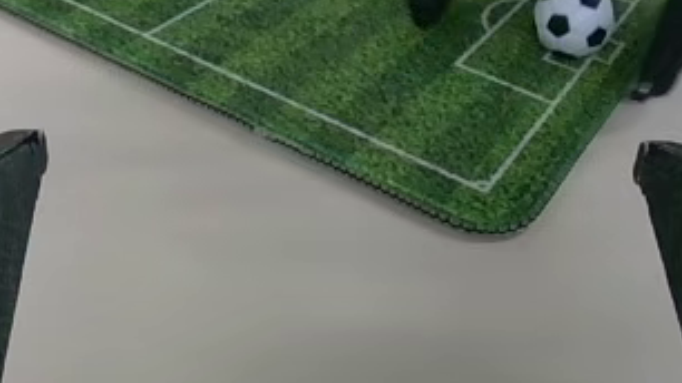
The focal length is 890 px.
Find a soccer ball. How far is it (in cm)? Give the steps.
Location: (576, 18)
Opposite edges: (536, 18), (614, 18)
Apparent size = 614 - 536 = 78 px
True size ≈ 2.2 cm
Distance = focal length × true size / apparent size = 890 × 2.2 / 78 = 25.1 cm
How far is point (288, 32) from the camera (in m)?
0.254
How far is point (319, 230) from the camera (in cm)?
19.0
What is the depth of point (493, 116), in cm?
22.7
